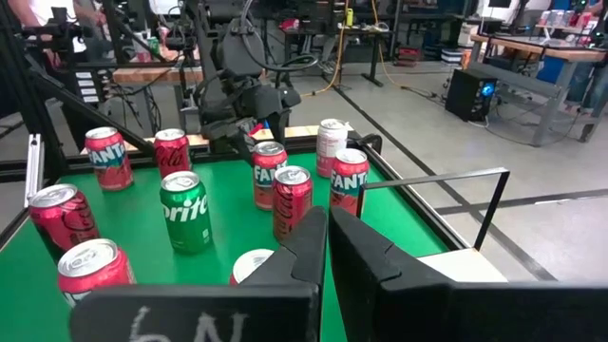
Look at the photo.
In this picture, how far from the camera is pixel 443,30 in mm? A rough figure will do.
About 2379mm.
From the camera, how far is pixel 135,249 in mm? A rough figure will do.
About 447mm.
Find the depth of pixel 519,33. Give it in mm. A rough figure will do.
About 1841mm.
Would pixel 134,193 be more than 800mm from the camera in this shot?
No.
